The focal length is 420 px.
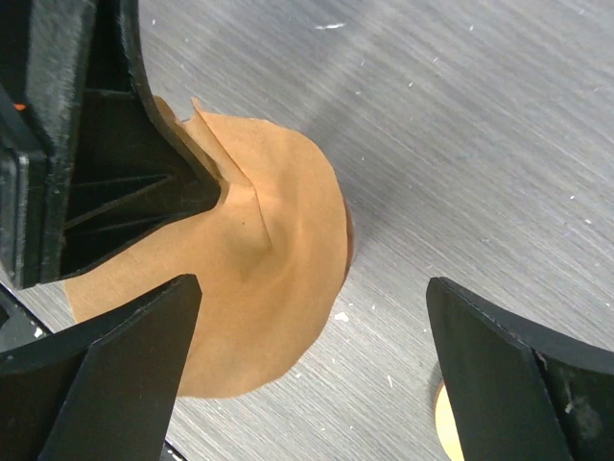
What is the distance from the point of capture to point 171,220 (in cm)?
16.8

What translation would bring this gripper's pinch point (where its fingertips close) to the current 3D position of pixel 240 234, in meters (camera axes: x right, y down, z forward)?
(-0.031, -0.018, 0.039)

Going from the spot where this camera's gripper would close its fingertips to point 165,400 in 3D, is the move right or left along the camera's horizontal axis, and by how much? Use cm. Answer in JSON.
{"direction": "left", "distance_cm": 4.2}

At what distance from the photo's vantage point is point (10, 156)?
10.2cm

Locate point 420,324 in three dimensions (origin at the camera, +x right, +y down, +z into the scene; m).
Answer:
(0.092, 0.076, 0.331)

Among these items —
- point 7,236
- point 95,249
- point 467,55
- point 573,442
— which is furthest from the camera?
point 467,55

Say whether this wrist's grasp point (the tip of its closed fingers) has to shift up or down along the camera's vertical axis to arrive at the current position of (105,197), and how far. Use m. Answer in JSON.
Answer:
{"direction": "up", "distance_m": 0.030}

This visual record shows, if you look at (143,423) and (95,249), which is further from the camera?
(95,249)

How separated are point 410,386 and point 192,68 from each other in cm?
32.7

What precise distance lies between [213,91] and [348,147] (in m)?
0.128

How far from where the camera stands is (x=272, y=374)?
6.15 inches

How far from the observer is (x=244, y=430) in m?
0.359

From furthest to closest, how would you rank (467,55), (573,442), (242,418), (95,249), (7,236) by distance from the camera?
(242,418) > (467,55) > (95,249) > (7,236) > (573,442)

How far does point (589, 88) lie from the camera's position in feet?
1.009

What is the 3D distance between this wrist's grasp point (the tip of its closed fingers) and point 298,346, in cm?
2.7

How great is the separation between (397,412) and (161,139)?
29.2cm

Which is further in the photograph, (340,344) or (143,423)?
(340,344)

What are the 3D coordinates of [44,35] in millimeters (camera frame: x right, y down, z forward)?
(-57, -42, 91)

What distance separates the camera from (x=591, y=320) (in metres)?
0.308

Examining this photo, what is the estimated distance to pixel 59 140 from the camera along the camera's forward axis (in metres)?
0.099

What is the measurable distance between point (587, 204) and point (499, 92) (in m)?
0.109

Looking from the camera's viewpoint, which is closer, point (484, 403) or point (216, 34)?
point (484, 403)

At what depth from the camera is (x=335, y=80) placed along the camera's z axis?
1.127ft

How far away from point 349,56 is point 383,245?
15.8cm

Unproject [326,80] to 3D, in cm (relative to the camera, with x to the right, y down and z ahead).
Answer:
(1.7, -12.4, 34.5)

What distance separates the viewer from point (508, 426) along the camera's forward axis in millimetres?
87

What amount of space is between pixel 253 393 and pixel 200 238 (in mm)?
221
